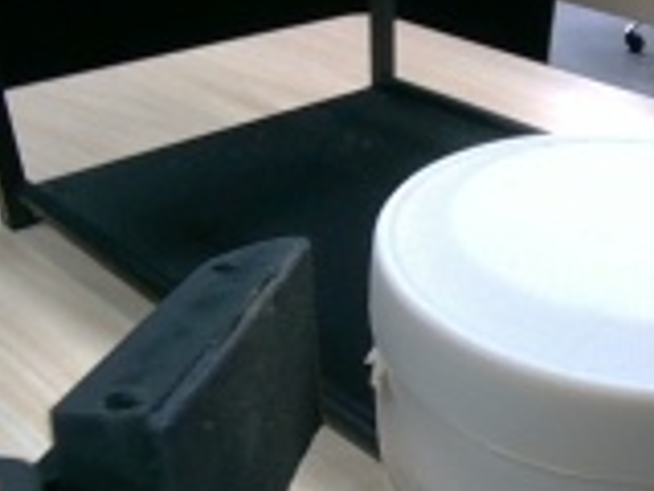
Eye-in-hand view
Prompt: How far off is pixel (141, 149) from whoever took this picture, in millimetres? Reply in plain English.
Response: The camera is 415 millimeters from pixel (141, 149).

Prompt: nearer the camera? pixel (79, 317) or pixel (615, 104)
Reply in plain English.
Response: Pixel (79, 317) is closer to the camera.

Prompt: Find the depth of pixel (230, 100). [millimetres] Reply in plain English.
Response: The camera is 464 millimeters from pixel (230, 100).

